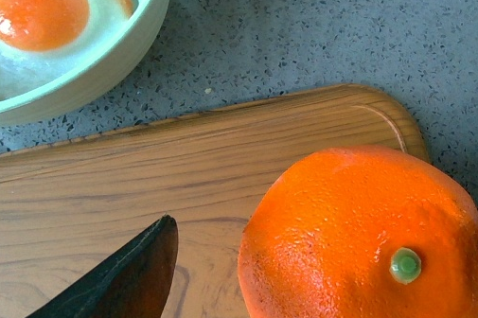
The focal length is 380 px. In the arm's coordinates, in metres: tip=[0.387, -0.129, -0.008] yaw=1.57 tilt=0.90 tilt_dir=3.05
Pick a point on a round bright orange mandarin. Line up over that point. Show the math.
Round bright orange mandarin: pixel (333, 306)
Where the gripper would land: (325, 230)
Error right in the picture ≈ 0.001 m
Error up in the picture ≈ -0.019 m
Picture right, in the arm's axes = (cos(yaw), sin(yaw)) = (cos(1.57), sin(1.57)) = (0.001, 1.000)
Picture up, in the arm's axes = (-sin(yaw), cos(yaw)) = (-1.000, 0.001)
Move = error right × picture right + error up × picture up = 0.001 × (0.001, 1.000) + (-0.019) × (-1.000, 0.001) = (0.019, 0.001) m
Goal = tip + move = (0.387, -0.129) + (0.019, 0.001) = (0.406, -0.128) m
Distance to move = √(0.019² + 0.001²) = 0.019 m
Already lined up (within 0.02 m)? 0.019 < 0.02, so yes
